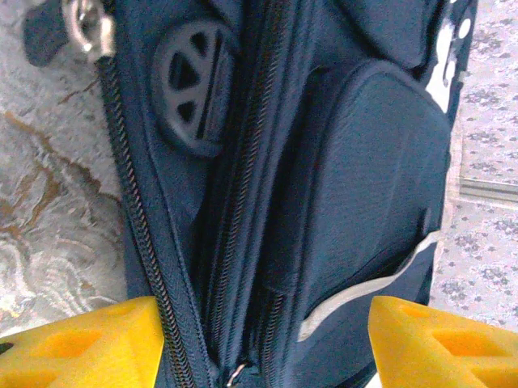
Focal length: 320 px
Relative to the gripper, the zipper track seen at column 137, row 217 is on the left.
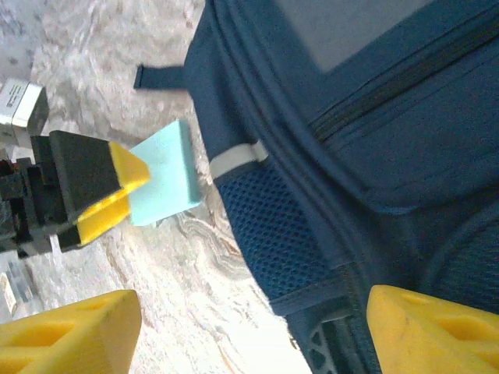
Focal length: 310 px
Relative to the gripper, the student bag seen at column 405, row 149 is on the right.
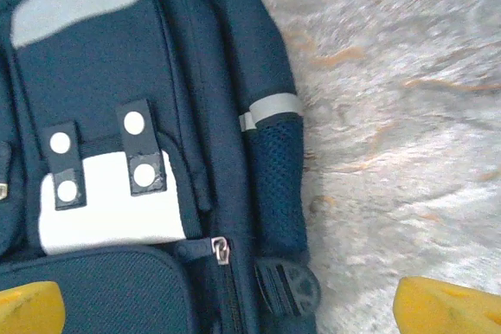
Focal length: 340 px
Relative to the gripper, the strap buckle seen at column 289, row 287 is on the right.
